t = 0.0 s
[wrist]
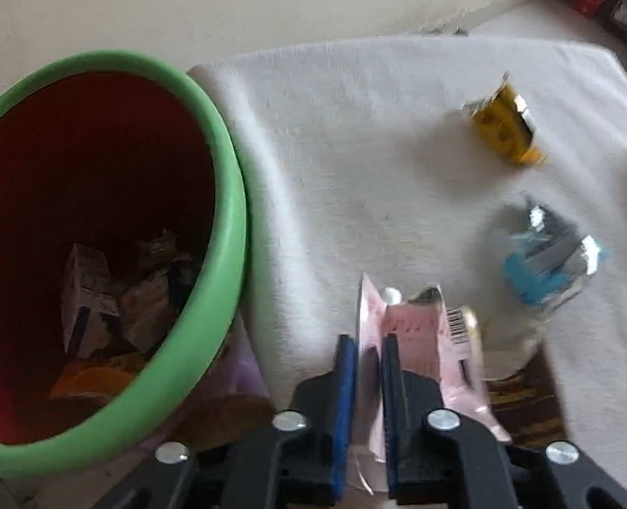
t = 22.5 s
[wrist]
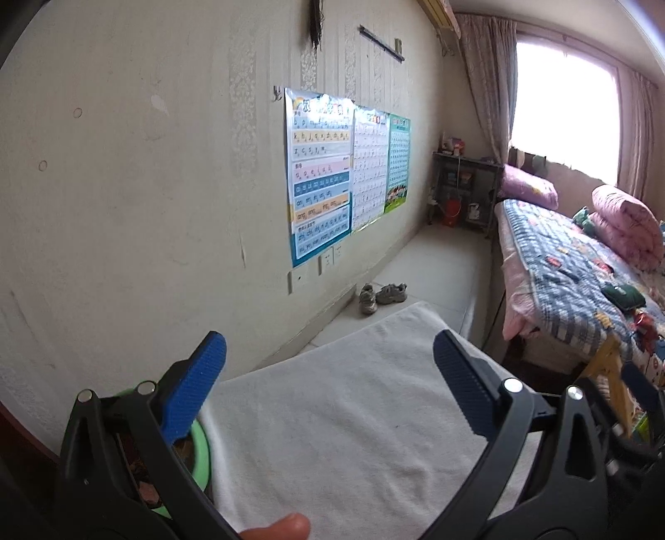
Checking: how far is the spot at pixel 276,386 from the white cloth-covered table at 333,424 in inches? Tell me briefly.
Straight line: 5 inches.
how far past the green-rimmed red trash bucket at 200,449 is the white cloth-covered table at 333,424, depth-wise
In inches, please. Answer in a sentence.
The white cloth-covered table at 333,424 is 3 inches farther back.
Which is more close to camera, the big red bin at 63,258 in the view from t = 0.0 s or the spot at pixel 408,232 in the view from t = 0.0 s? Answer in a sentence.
I'd say the spot at pixel 408,232 in the view from t = 0.0 s.
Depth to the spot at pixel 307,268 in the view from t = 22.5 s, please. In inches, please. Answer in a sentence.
I'd say 38 inches.
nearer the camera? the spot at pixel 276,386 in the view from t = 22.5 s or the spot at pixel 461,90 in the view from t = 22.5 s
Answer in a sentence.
The spot at pixel 276,386 in the view from t = 22.5 s is nearer.
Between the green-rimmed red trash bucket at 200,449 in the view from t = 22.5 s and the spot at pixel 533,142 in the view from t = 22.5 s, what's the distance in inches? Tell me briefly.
Approximately 124 inches.
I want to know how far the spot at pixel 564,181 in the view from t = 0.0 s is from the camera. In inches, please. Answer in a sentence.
It's about 9 inches away.
